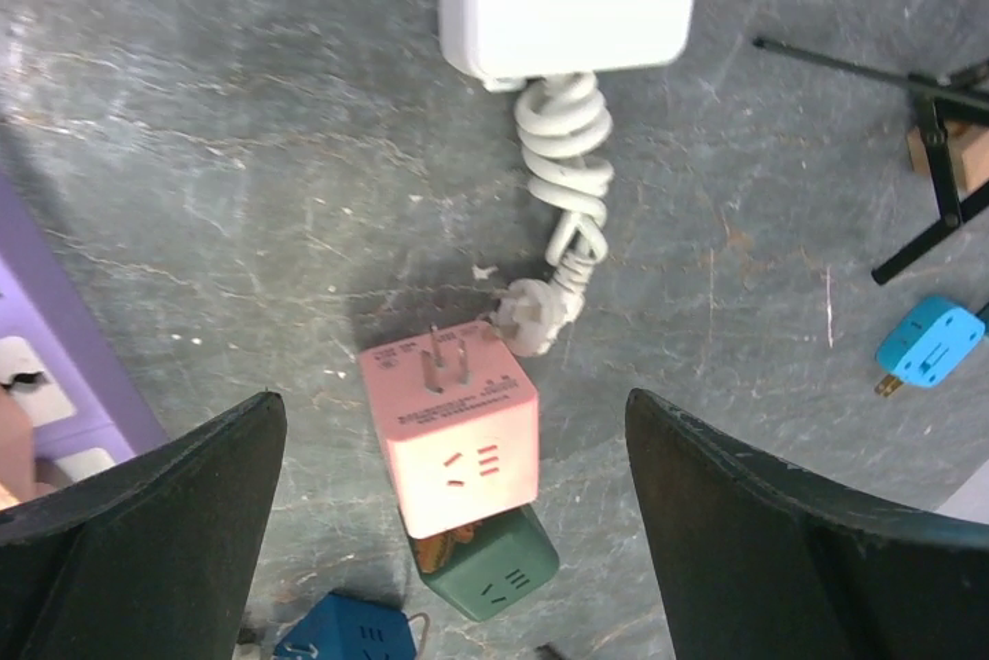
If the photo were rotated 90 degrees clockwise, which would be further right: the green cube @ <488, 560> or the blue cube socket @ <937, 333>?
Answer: the blue cube socket
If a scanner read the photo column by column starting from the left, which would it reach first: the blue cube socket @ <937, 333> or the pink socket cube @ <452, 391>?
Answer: the pink socket cube
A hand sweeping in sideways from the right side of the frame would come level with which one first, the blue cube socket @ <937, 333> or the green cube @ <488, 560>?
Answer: the blue cube socket
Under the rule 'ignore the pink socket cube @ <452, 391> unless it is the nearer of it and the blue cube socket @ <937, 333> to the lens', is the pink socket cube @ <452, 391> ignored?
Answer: no
